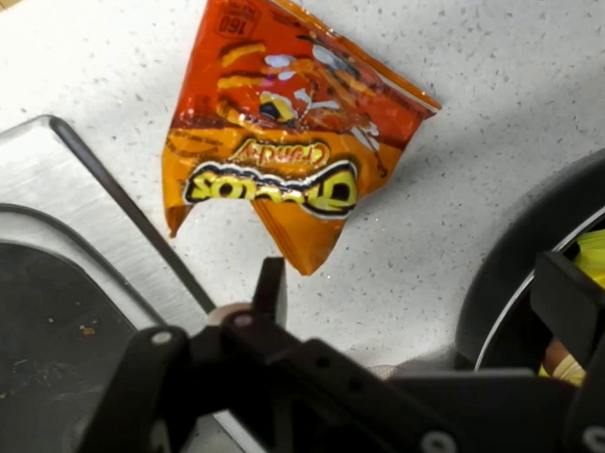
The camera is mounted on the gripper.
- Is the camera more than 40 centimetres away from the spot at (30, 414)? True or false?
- True
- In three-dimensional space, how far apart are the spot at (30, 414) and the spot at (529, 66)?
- ~53.0 centimetres
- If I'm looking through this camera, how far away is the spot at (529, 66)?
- The camera is 23.9 centimetres from the spot at (529, 66).
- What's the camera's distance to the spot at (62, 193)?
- Around 23.9 centimetres.
